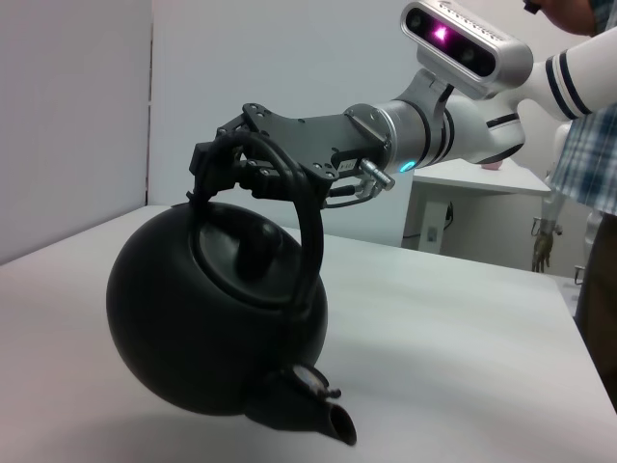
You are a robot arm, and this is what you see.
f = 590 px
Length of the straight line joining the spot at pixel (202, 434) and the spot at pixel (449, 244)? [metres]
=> I'd say 1.783 m.
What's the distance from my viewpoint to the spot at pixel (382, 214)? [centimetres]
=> 84.1 cm, roughly.
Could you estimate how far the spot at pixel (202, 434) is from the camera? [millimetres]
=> Maybe 387 mm.
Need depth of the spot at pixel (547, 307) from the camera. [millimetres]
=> Around 672 mm.
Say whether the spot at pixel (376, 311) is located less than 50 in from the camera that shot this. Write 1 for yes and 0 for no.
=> 1
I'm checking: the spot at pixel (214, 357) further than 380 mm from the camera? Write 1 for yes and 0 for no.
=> 0
